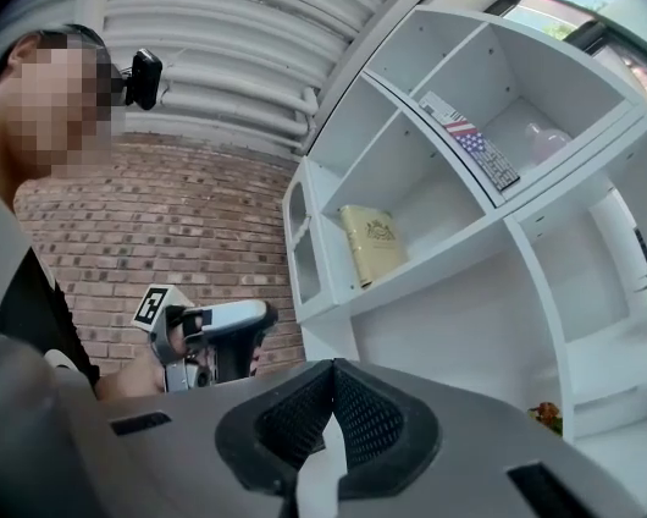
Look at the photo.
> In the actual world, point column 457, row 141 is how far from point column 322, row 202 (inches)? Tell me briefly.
About 19.0 inches.
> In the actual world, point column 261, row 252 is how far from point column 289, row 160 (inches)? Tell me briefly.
About 35.8 inches.
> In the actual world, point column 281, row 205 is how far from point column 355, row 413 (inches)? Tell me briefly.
About 45.9 inches.
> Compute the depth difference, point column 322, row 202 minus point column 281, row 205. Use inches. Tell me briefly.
I'd say -18.5 inches.
